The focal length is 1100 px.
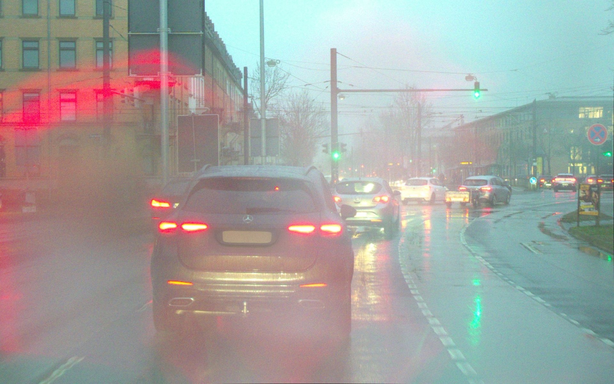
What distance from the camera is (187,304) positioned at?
364 inches

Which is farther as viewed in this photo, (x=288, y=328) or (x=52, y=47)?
(x=52, y=47)

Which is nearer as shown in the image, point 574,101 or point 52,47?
point 574,101

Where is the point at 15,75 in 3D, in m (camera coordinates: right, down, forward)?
(-18.72, -7.25, 70.93)

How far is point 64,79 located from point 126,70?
13.3 ft

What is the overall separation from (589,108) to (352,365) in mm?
22915

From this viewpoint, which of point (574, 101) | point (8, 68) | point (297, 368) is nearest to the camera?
point (297, 368)

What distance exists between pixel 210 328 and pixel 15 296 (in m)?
5.50

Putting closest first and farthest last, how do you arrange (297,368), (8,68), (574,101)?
1. (297,368)
2. (574,101)
3. (8,68)

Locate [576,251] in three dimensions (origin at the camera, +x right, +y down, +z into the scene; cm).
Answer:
(759, 175, 3064)

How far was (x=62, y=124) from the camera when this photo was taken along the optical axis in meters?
71.5

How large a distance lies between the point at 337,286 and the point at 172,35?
26029mm

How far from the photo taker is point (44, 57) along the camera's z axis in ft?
234

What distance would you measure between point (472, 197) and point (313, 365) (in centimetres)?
4364

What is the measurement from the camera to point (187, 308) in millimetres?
9249

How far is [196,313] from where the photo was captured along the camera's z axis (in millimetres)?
9278

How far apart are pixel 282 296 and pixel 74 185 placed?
211ft

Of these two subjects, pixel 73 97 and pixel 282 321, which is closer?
pixel 282 321

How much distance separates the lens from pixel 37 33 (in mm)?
71146

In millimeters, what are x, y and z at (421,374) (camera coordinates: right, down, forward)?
(960, 1528, 9038)

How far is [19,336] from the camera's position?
1060cm

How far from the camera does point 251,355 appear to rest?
918cm

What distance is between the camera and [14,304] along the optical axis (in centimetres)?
1309
